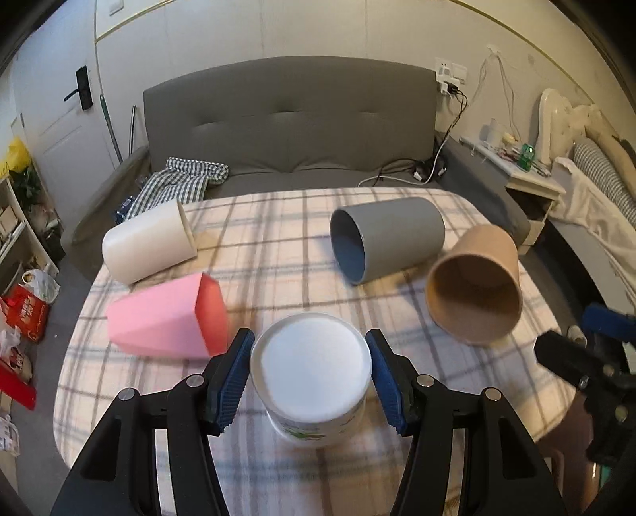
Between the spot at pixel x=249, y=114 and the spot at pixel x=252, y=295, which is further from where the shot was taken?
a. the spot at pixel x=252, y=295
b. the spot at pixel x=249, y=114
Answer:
b. the spot at pixel x=249, y=114
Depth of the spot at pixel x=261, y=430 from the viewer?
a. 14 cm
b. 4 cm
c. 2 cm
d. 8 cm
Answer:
a. 14 cm
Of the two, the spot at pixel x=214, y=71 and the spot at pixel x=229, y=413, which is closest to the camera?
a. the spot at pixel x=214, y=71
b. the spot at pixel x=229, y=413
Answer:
b. the spot at pixel x=229, y=413
